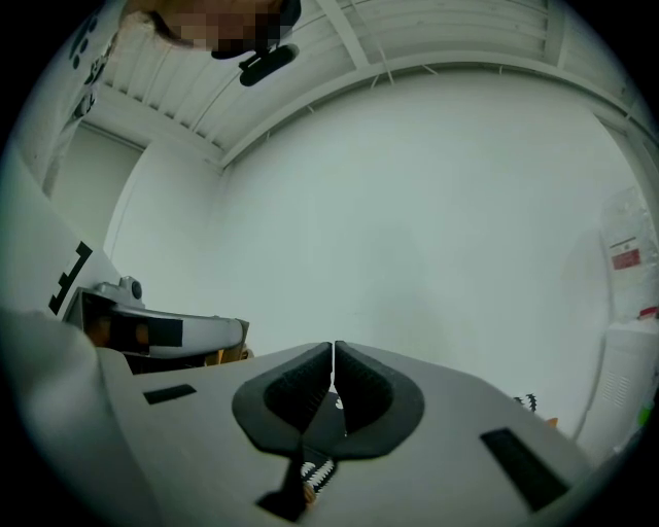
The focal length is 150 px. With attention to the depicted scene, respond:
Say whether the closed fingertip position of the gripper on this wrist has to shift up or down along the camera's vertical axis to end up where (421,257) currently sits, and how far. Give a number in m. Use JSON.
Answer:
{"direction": "up", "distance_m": 0.078}

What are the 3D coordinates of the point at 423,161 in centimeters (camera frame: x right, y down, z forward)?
(44.7, -50.5, 61.8)

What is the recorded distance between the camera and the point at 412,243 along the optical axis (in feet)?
1.932

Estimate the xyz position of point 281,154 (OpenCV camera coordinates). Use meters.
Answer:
(-0.447, -0.968, 1.181)

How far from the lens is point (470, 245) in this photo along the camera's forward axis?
479 mm

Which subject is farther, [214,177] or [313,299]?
[214,177]

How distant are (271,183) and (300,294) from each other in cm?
93.9

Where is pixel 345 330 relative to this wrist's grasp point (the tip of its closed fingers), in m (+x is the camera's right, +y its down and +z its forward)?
(0.064, 0.236, 0.538)

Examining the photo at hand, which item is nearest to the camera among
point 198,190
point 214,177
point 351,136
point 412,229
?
point 412,229

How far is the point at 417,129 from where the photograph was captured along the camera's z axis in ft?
2.148

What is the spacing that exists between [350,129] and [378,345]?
1.303 meters

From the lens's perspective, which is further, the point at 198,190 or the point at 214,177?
the point at 214,177

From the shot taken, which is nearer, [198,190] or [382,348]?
[382,348]

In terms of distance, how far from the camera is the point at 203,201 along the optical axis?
1.482m

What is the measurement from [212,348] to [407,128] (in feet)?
3.833

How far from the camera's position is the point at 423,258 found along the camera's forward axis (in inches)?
21.97

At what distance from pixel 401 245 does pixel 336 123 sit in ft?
3.635

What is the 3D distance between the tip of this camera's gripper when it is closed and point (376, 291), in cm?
55.0

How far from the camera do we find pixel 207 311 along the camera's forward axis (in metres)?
1.272

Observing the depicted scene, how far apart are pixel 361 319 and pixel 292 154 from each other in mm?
1298

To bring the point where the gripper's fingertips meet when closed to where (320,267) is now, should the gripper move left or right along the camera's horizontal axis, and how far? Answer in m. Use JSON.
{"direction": "left", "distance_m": 0.050}

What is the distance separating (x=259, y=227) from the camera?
3.525 ft

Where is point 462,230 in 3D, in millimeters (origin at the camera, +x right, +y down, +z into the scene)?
(511, -134, 500)

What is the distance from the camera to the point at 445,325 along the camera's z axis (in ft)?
1.552

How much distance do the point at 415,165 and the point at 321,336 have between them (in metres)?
0.938

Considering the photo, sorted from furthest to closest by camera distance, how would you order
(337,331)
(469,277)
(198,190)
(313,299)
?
1. (198,190)
2. (313,299)
3. (337,331)
4. (469,277)

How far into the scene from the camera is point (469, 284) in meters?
0.460
